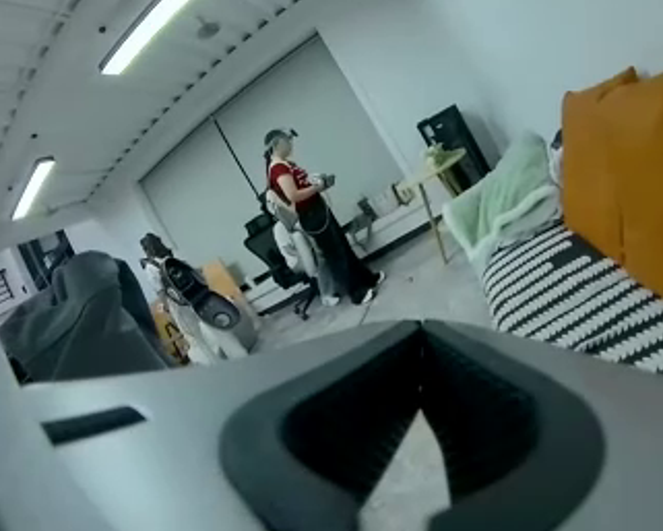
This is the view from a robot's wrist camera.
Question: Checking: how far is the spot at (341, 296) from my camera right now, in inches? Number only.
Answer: 107.0

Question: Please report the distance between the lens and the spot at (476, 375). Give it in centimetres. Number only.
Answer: 8.0

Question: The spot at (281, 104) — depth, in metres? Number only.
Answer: 2.596

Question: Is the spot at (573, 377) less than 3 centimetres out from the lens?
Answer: No.

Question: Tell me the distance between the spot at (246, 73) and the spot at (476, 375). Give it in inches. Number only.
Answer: 120.2

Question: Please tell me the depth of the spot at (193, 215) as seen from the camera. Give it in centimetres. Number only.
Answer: 333.5

